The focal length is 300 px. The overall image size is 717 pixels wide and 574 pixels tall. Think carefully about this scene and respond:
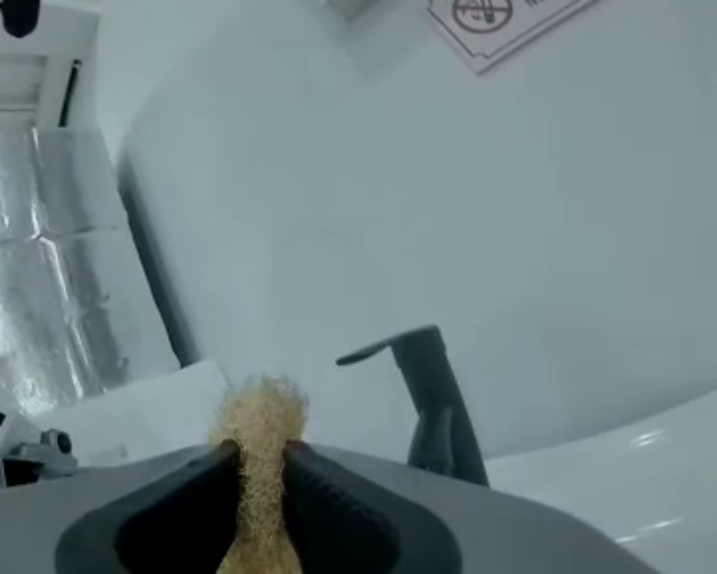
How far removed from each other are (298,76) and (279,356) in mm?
423

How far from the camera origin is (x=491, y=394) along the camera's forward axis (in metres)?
0.32

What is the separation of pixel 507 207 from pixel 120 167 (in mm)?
895

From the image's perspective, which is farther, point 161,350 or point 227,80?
point 161,350

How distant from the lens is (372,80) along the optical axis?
335 millimetres

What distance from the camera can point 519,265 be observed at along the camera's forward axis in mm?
302

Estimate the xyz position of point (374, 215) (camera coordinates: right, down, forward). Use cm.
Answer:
(2.1, -8.5, 36.5)

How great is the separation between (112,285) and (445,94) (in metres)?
0.61

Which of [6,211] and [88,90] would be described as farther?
[88,90]

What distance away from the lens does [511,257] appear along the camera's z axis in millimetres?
304

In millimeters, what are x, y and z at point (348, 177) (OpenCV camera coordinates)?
(-8, -137, 371)

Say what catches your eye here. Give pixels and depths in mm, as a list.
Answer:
- sponge (261, 553): 87 mm

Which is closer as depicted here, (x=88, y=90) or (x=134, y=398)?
(x=134, y=398)

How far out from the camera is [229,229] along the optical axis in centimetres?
46.8

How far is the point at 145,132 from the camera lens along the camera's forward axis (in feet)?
1.80

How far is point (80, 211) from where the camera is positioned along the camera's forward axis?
430 mm

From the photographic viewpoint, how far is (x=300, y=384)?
443 mm

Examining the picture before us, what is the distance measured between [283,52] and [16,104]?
1.73m
